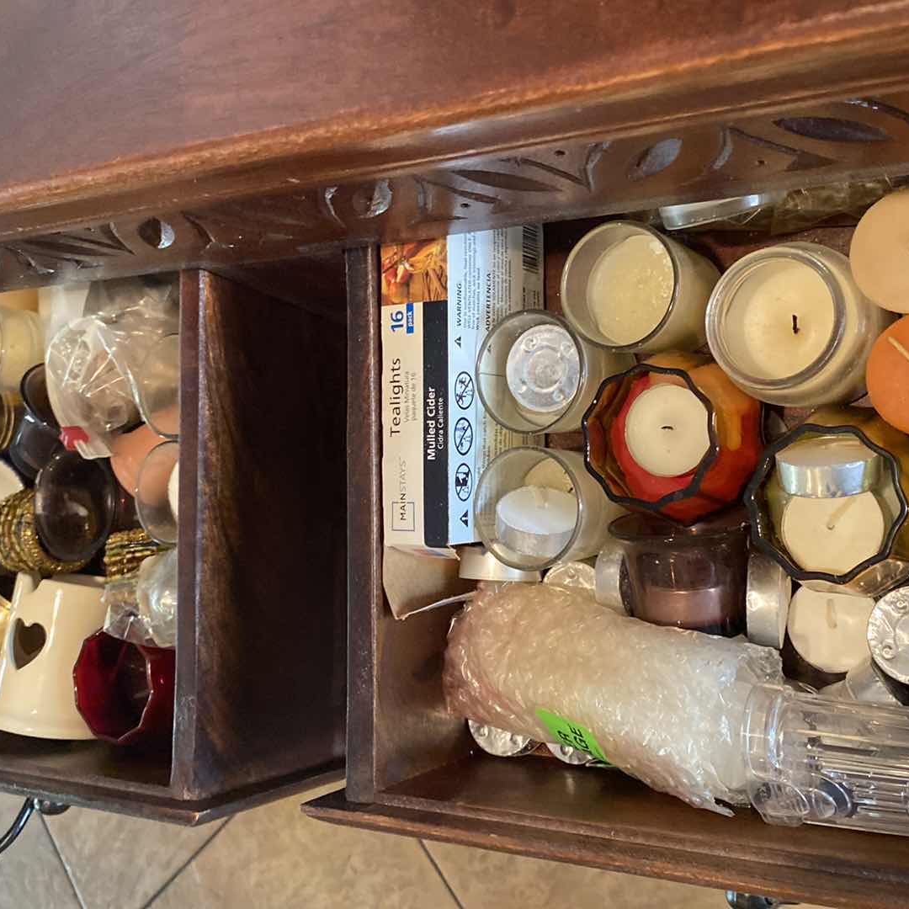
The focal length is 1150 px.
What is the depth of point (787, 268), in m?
0.464
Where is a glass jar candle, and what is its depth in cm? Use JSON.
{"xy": [793, 326], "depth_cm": 46.1}
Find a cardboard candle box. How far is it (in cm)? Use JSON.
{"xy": [443, 375], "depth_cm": 49.3}
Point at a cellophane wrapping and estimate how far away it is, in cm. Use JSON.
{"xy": [610, 684], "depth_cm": 47.5}
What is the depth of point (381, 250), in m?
0.493
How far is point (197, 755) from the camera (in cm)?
50.9
